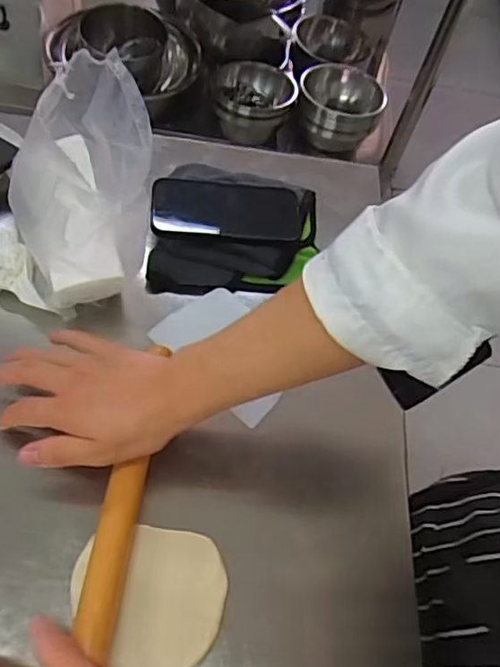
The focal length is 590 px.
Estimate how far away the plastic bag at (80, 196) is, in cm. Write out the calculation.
Edge pixels: (80, 50), (71, 309)
True size ~ 23.8 cm
Apparent size = sqrt((80 - 71)**2 + (309 - 50)**2) = 259 px
Depth = focal length * true size / apparent size = 590 * 23.8 / 259 = 54.2 cm
